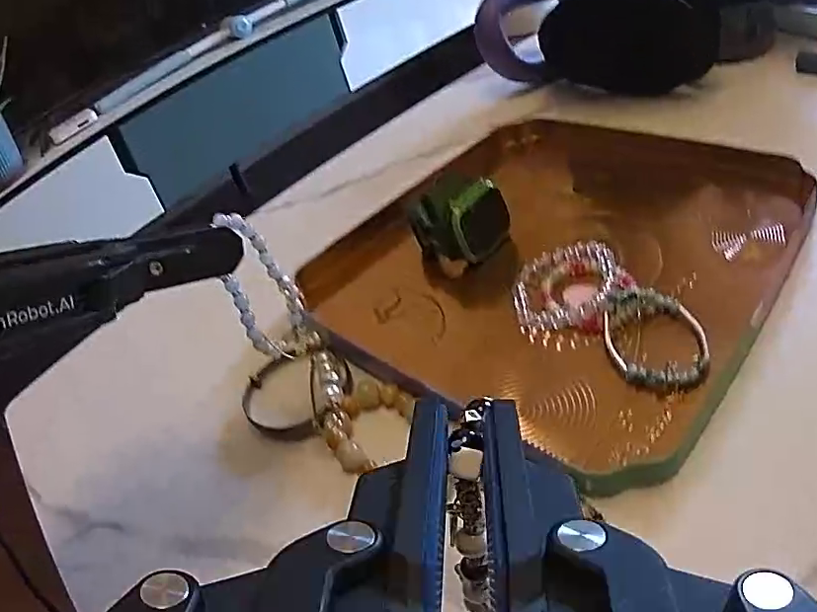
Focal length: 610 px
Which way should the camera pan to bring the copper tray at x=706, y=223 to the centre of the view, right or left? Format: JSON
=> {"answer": "right"}
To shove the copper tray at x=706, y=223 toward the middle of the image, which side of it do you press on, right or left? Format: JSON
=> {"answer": "right"}
